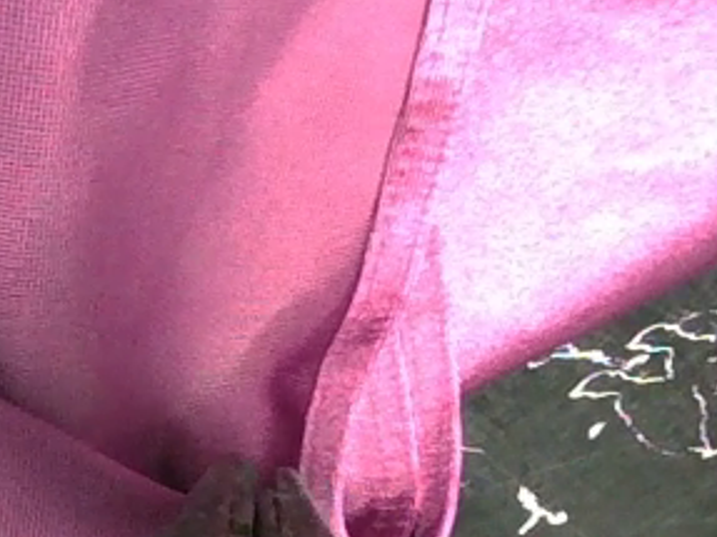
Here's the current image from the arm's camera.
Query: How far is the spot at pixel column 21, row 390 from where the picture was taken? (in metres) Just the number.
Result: 0.131
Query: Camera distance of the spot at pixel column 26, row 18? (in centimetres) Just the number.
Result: 11.4
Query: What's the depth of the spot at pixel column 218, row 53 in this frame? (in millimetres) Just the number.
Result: 130
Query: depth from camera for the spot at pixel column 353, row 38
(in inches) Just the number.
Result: 5.5
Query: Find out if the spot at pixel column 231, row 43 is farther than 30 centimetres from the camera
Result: No.
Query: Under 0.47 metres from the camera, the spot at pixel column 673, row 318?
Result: Yes.
